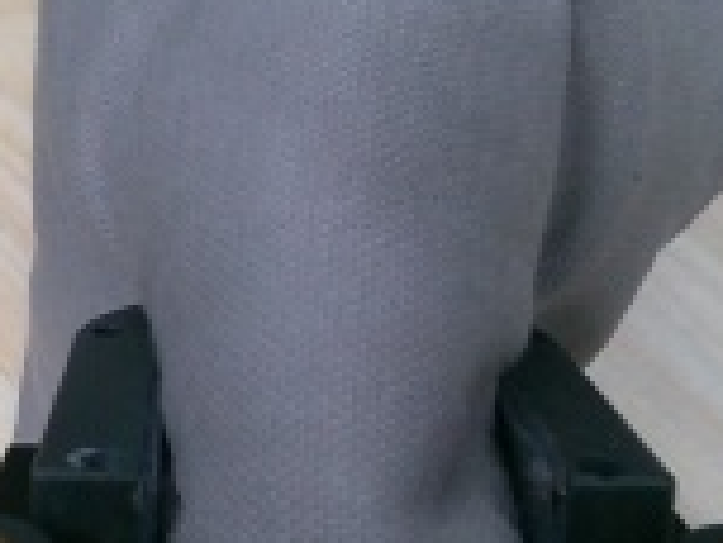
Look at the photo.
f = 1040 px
How far away from the viewer does pixel (677, 302) sit? Answer in centimetres. Just the number.
Answer:
22.2
Checking: how far is pixel (444, 373) from my camera right now? Answer in centimetres. Just the number.
Answer:
7.9
What's the distance to pixel (535, 369) from the camera position? Answer in centimetres. Just the number.
Answer:
9.3
Depth of pixel (140, 526) from the viewer? Answer in centimetres. Just the number.
Answer:
7.4
Tell me the distance from the viewpoint to pixel (244, 311). Answer in centimetres. Just the number.
Answer:
7.9
